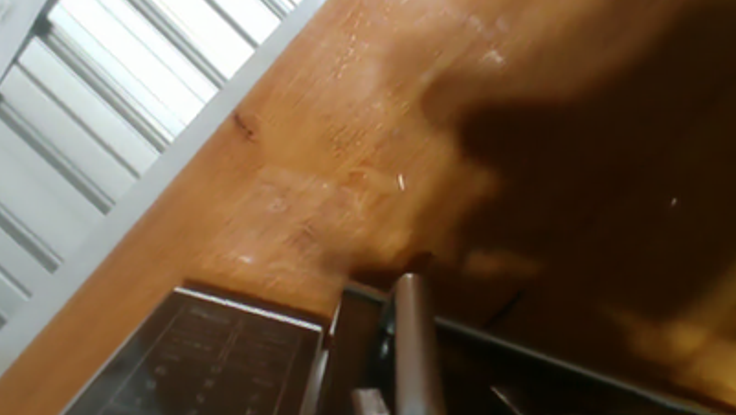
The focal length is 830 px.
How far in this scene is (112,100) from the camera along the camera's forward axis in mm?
406

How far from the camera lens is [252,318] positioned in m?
0.38

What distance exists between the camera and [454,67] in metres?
0.40

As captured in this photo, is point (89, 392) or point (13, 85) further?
point (13, 85)

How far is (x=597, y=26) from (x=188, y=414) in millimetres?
250

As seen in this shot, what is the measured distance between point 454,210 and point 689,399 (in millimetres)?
150

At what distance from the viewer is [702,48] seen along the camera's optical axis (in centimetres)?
39.1

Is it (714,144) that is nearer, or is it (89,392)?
(89,392)

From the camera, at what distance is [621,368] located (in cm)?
42.6

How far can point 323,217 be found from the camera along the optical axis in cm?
41.4

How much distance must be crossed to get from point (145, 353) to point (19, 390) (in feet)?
0.55

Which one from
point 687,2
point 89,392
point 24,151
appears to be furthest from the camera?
point 24,151

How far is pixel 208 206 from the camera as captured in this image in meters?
0.41

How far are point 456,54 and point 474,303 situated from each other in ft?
0.41

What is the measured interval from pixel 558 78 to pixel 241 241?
17.2 cm

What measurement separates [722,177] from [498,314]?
0.12 meters

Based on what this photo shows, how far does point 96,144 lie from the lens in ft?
1.35

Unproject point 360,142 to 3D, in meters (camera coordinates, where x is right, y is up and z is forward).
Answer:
(-0.004, 0.032, 0.406)

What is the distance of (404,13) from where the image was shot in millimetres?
392

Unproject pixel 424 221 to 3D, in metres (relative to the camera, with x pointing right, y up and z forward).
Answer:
(0.028, -0.007, 0.413)

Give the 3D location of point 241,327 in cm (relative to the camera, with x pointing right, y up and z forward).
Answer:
(-5.7, -5.4, 37.0)

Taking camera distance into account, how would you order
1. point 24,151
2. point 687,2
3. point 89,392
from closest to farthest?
1. point 89,392
2. point 687,2
3. point 24,151

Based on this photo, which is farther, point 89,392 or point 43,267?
point 43,267
